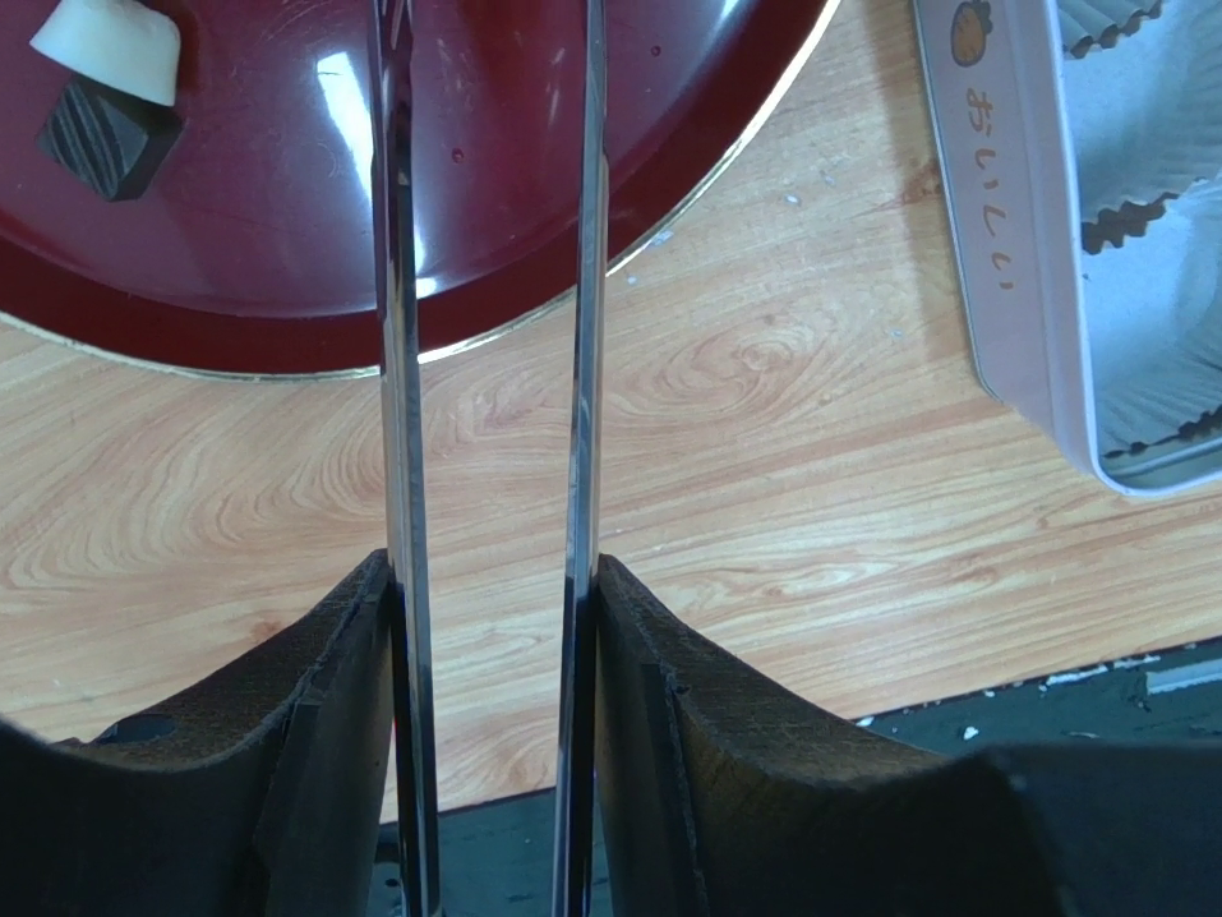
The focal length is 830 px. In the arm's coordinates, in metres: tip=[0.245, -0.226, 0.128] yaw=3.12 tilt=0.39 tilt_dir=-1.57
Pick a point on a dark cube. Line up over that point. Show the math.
Dark cube: pixel (109, 132)
Going straight down, the gripper lands at: (502, 349)
Error right in the image ≈ -0.099 m
Error up in the image ≈ 0.065 m
Image right, in the arm's axes = (cos(yaw), sin(yaw)) = (cos(3.12), sin(3.12)) = (-1.000, 0.022)
Image up, in the arm's axes = (-sin(yaw), cos(yaw)) = (-0.022, -1.000)
Move = error right * image right + error up * image up = -0.099 * (-1.000, 0.022) + 0.065 * (-0.022, -1.000) = (0.098, -0.067) m
Goal = tip + move = (0.245, -0.226) + (0.098, -0.067) = (0.343, -0.293) m
Distance to move = sqrt(0.098^2 + (-0.067)^2) = 0.119 m
Lined up to begin with (within 0.02 m)? 0.119 >= 0.02, so no
